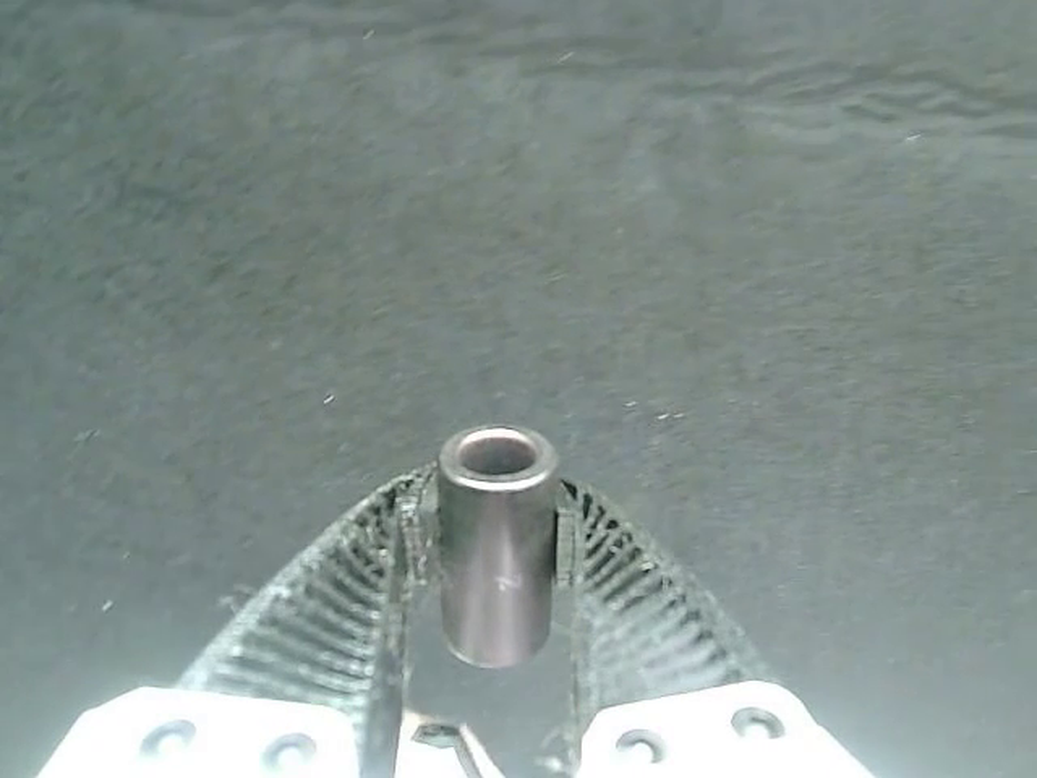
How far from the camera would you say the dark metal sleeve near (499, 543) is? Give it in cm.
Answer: ~11.8 centimeters.
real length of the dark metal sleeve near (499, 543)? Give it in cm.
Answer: ~4.2 centimeters.
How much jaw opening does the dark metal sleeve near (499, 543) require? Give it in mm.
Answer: ~20 millimeters.
